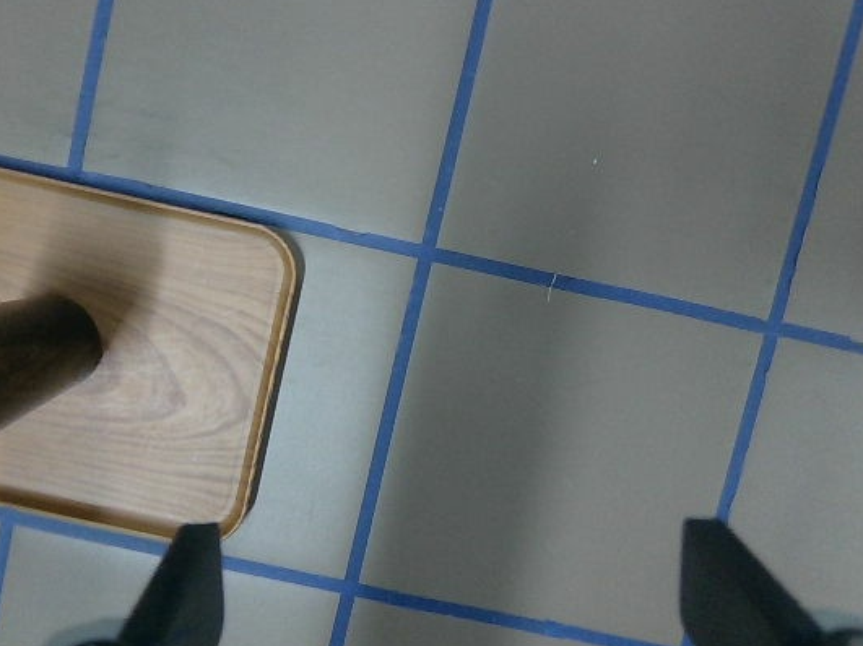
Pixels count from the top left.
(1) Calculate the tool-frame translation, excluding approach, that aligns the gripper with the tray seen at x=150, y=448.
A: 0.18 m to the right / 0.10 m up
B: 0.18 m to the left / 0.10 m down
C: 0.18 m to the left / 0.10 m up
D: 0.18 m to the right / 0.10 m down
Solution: B
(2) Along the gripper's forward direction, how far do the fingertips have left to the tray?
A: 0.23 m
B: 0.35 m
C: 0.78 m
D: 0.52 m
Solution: B
